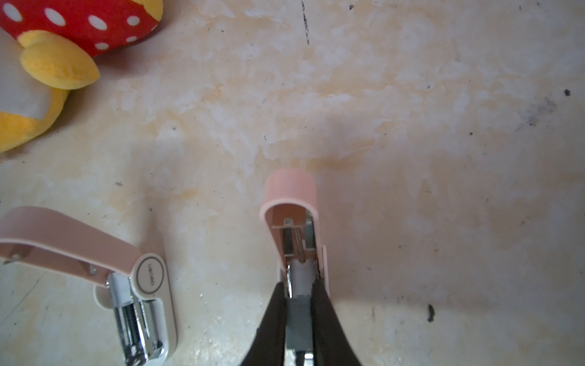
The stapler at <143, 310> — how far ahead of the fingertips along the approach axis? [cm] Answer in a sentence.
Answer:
The along-axis distance from the fingertips to the stapler at <143, 310> works out to 1.8 centimeters.
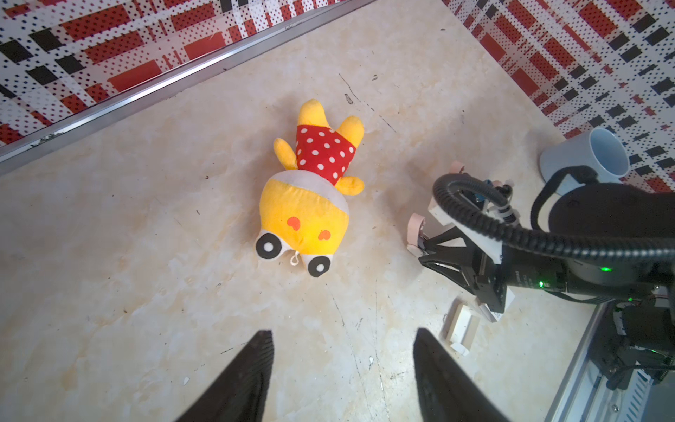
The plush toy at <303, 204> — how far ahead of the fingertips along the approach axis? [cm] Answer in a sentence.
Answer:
The along-axis distance from the fingertips to the plush toy at <303, 204> works out to 18.7 centimeters.
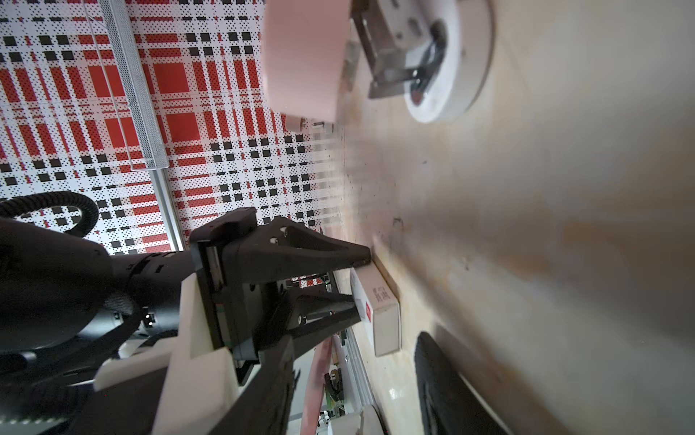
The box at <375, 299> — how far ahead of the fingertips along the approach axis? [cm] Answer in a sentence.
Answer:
The along-axis distance from the fingertips to the box at <375, 299> works out to 3.5 centimeters.
